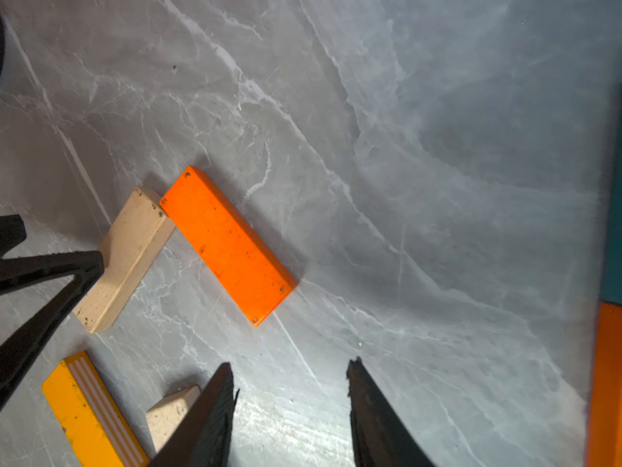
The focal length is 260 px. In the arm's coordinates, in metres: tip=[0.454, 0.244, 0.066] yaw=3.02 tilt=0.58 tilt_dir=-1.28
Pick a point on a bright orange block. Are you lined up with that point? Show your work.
Bright orange block: at (254, 278)
Going straight down, the gripper lands at: (317, 333)
Gap right in the image ~ -0.032 m
Gap up in the image ~ 0.028 m
Image right, in the arm's axes = (cos(yaw), sin(yaw)) = (cos(3.02), sin(3.02)) = (-0.993, 0.121)
Image up, in the arm's axes = (-sin(yaw), cos(yaw)) = (-0.121, -0.993)
Move = gap right * image right + gap up * image up = -0.032 * (-0.993, 0.121) + 0.028 * (-0.121, -0.993) = (0.028, -0.032) m
Goal = tip + move = (0.454, 0.244) + (0.028, -0.032) = (0.482, 0.212) m
Length of the move = sqrt(0.028**2 + (-0.032)**2) = 0.043 m
Lined up (within 0.02 m)? 0.043 >= 0.02, so no
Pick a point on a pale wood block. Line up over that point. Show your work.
Pale wood block: at (137, 236)
Going straight down, the gripper lands at: (317, 333)
Gap right in the image ~ -0.109 m
Gap up in the image ~ 0.049 m
Image right, in the arm's axes = (cos(yaw), sin(yaw)) = (cos(3.02), sin(3.02)) = (-0.993, 0.121)
Image up, in the arm's axes = (-sin(yaw), cos(yaw)) = (-0.121, -0.993)
Move = gap right * image right + gap up * image up = -0.109 * (-0.993, 0.121) + 0.049 * (-0.121, -0.993) = (0.102, -0.062) m
Goal = tip + move = (0.454, 0.244) + (0.102, -0.062) = (0.556, 0.182) m
Length of the move = sqrt(0.102**2 + (-0.062)**2) = 0.119 m
Lined up to begin with (within 0.02 m)? 0.119 >= 0.02, so no
